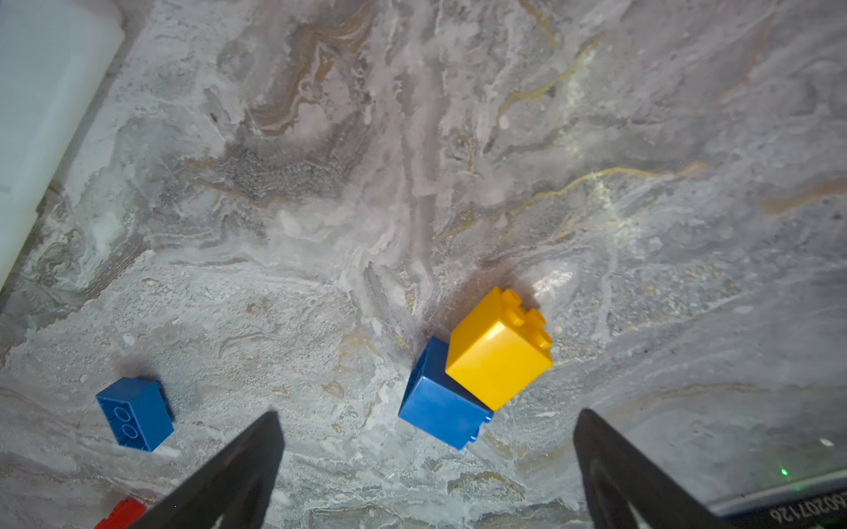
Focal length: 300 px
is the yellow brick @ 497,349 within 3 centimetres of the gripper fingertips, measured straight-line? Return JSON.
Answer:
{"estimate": false}
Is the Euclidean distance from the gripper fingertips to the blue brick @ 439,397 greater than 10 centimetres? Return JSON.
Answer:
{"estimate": false}
